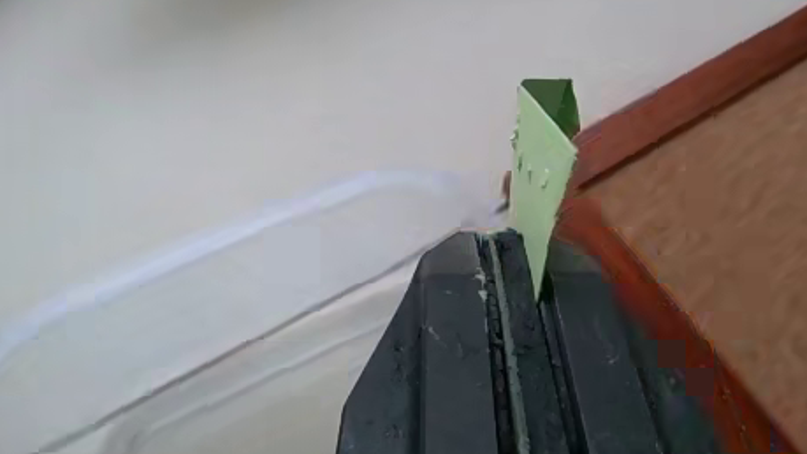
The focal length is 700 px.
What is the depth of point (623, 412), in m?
0.06
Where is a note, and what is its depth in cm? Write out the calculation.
Position in the image: (538, 173)
Endpoints: (534, 292), (549, 80)
Apparent size = sqrt((549 - 534)^2 + (292 - 80)^2) = 213 px
True size: about 2.5 cm
Distance = focal length * true size / apparent size = 700 * 2.5 / 213 = 8.2 cm
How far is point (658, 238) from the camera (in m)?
0.23
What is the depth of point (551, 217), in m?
0.07
